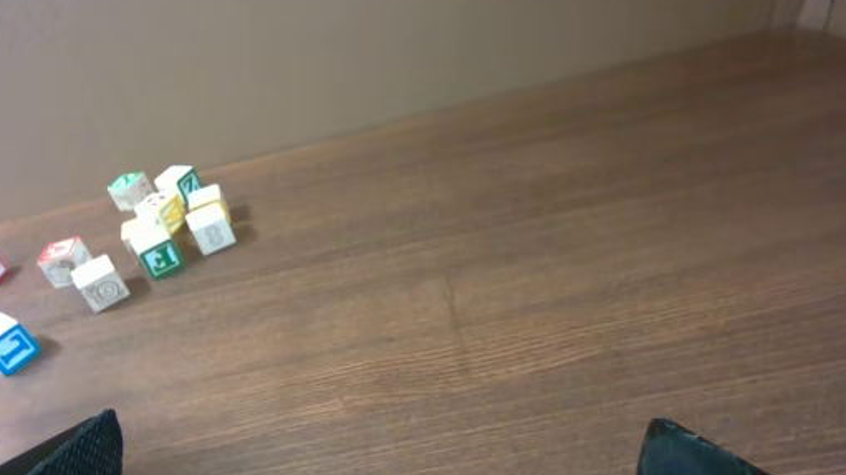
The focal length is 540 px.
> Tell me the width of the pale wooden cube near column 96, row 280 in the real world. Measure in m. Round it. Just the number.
0.03
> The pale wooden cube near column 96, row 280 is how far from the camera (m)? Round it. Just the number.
0.42
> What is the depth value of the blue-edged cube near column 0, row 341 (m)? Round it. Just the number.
0.38
